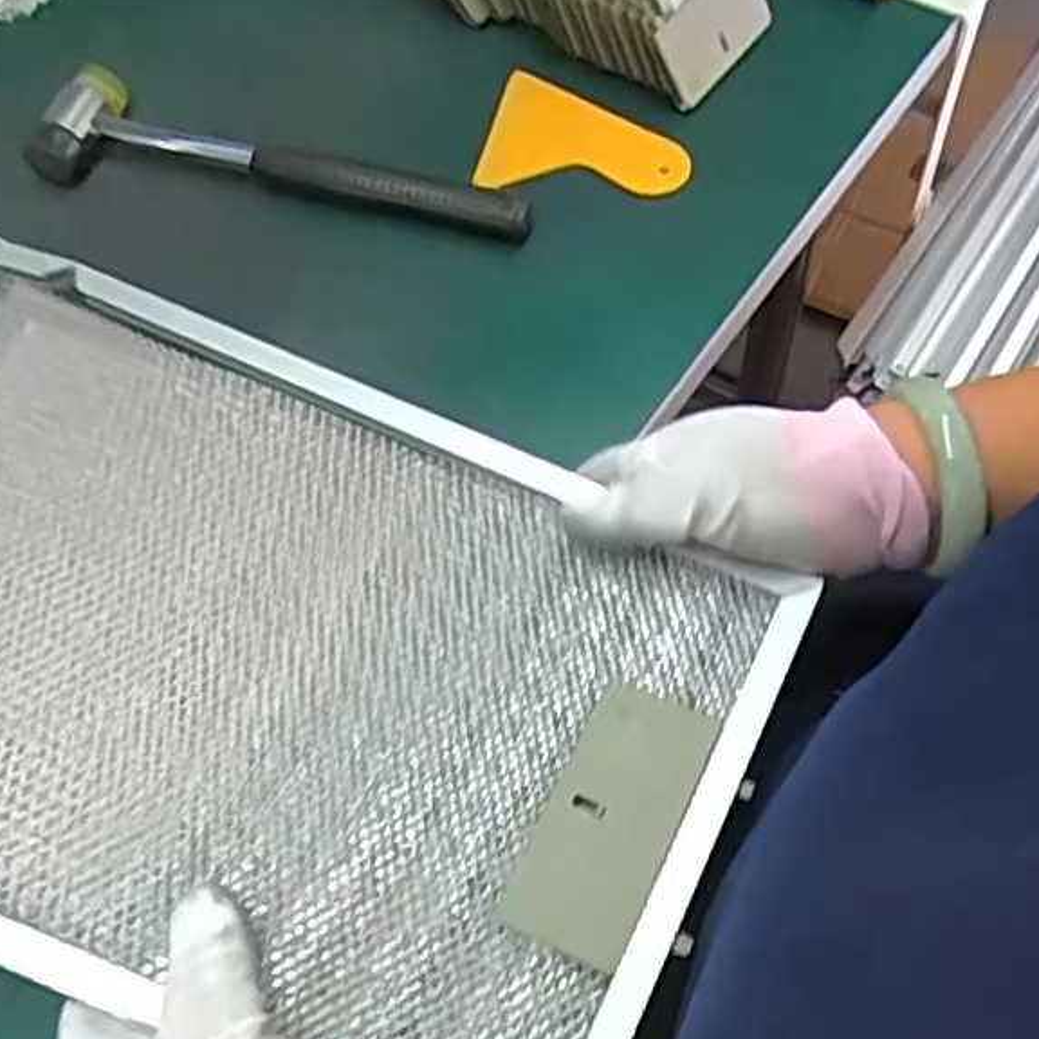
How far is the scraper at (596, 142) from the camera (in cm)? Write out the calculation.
Opposite edges: (492, 116), (687, 183)
Actual span ~ 10.2 cm
Span in pixels = sqrt((687 - 492)**2 + (183 - 116)**2) = 206 px
Focal length ~ 1090 px
Distance from the camera = focal length * actual span / span in pixels = 1090 * 10.2 / 206 = 54.0 cm
